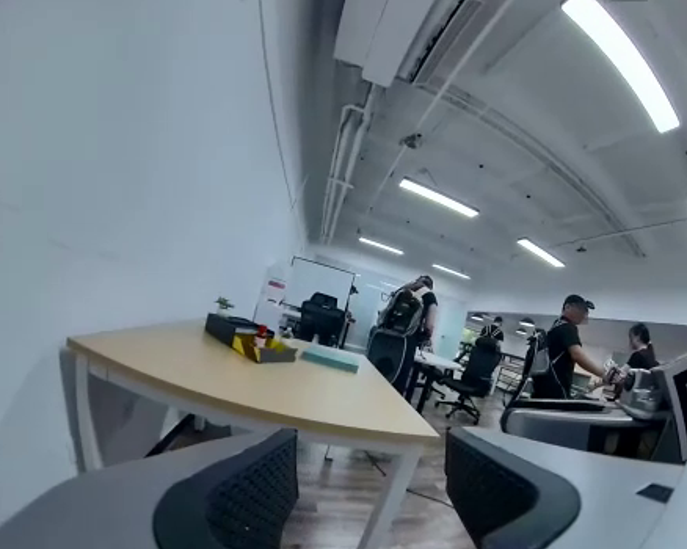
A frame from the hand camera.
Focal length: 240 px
How long would a straight line from the box at 223,327 to pixel 259,190 be? Round it.
Answer:
approximately 1.3 m
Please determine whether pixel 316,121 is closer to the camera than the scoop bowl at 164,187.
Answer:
not in this picture
